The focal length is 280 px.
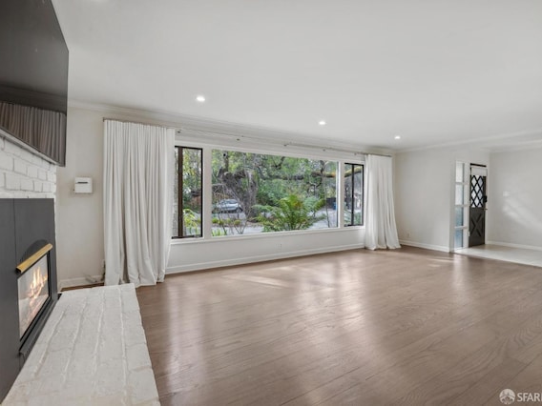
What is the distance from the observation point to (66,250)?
3.44m

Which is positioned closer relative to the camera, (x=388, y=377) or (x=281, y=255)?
(x=388, y=377)

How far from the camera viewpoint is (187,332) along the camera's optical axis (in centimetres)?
246

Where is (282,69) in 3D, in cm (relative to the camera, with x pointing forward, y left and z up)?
(261, -11, 126)

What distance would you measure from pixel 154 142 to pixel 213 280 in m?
2.15

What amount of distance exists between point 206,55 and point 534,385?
3352mm

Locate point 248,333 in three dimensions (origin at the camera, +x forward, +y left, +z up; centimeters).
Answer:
(247, 21, -117)

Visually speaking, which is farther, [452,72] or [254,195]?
[254,195]

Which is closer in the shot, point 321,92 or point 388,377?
point 388,377

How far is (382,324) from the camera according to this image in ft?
8.85

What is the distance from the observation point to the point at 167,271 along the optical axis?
13.7 ft

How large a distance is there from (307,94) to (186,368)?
2972mm

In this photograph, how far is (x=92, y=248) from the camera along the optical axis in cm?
358

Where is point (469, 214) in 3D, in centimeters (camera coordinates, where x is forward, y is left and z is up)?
(690, -477, -29)

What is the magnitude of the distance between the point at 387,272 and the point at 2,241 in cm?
470

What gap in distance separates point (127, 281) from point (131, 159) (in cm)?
166

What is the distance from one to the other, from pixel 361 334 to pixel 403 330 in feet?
1.35

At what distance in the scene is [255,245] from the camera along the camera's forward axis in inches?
202

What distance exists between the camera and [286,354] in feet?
7.06

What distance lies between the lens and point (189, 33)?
2.03 metres

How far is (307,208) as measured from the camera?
6.43 metres

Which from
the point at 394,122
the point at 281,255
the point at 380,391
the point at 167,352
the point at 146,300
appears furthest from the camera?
the point at 281,255

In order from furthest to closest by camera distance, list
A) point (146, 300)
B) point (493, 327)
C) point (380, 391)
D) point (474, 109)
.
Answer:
point (474, 109)
point (146, 300)
point (493, 327)
point (380, 391)
